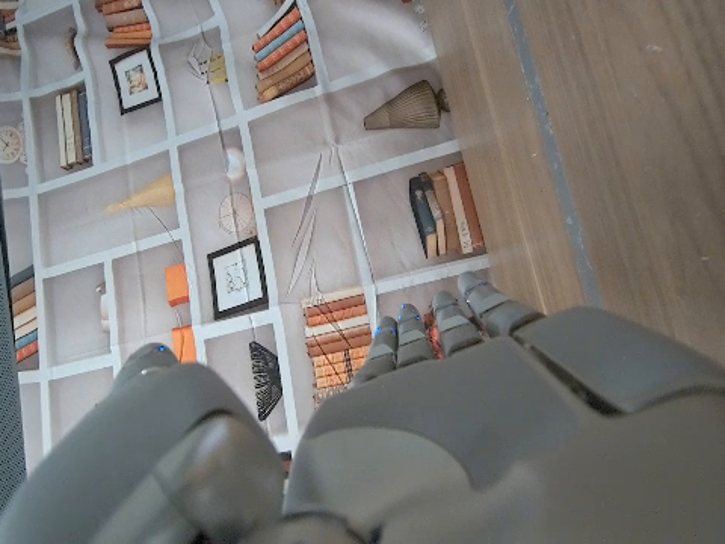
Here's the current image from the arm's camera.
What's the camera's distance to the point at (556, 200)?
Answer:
24.9 centimetres
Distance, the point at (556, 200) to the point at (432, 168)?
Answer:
29.5 centimetres
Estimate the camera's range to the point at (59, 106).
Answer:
69.3 centimetres
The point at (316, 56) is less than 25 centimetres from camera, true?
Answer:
No
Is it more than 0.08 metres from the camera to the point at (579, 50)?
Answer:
Yes
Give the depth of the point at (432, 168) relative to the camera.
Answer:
52.5 centimetres
